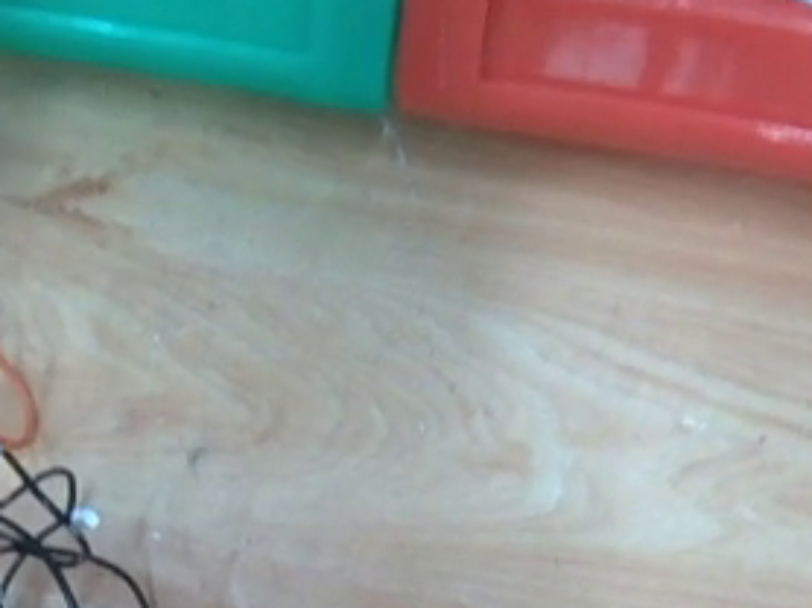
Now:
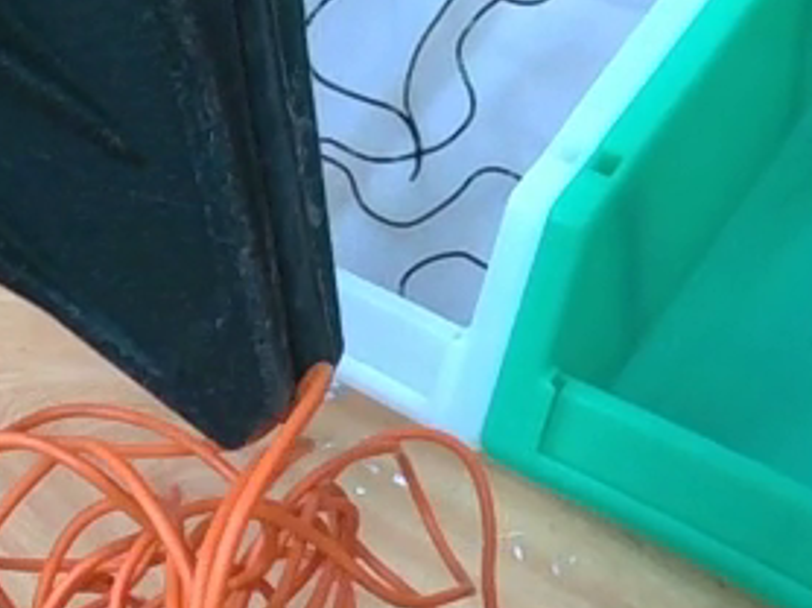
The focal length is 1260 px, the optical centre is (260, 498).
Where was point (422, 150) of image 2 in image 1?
out of view
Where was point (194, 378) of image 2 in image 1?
moved
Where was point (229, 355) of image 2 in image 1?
moved
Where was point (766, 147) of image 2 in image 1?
out of view
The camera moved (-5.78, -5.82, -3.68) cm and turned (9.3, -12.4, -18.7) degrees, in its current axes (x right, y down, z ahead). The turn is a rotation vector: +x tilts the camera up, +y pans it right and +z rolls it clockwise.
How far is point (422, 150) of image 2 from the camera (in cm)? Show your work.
Same point in image 1: out of view, so can't triangulate
Depth by eye ≈ 39.7 cm
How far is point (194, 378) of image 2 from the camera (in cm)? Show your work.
Same point in image 1: it moved, so can't triangulate
Depth by eye ≈ 14.2 cm
